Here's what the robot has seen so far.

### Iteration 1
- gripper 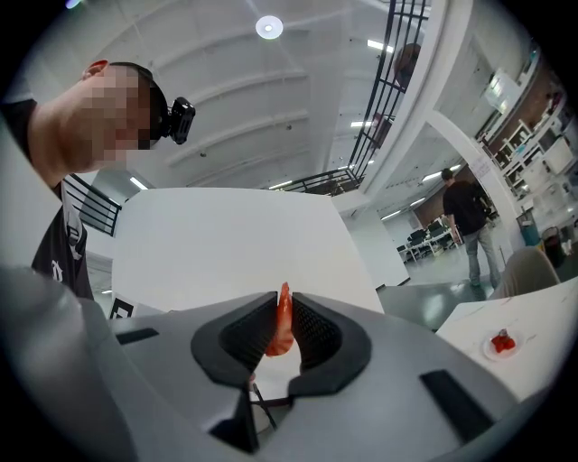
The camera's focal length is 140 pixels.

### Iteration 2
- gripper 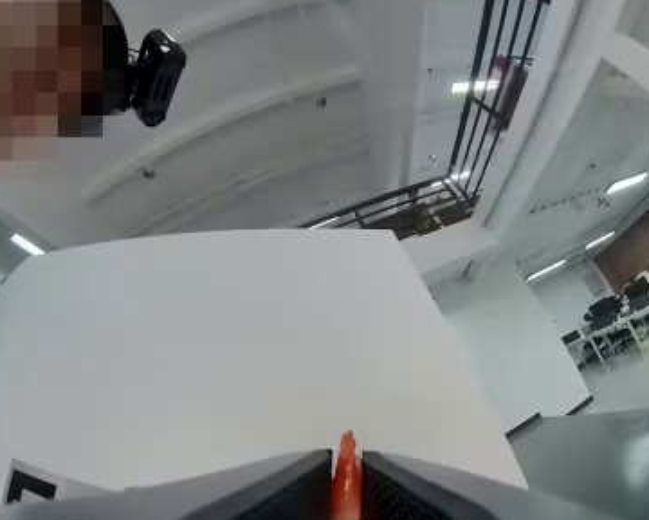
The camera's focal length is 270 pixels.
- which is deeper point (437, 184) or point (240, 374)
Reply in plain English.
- Point (437, 184), I'd say.
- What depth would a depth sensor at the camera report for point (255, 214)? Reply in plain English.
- Somewhere near 6.27 m.
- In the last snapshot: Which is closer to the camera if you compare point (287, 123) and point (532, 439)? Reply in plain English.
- It's point (532, 439).
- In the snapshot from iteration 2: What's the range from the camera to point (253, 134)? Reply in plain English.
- Estimated at 4.96 m.
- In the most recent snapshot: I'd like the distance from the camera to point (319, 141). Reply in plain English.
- Looks like 5.56 m.
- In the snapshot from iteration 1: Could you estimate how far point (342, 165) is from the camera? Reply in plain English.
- Point (342, 165) sits about 7.00 m away.
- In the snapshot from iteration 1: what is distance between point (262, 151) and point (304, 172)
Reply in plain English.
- 2.64 m
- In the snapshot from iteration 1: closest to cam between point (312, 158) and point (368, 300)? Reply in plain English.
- Point (368, 300) is the nearer one.
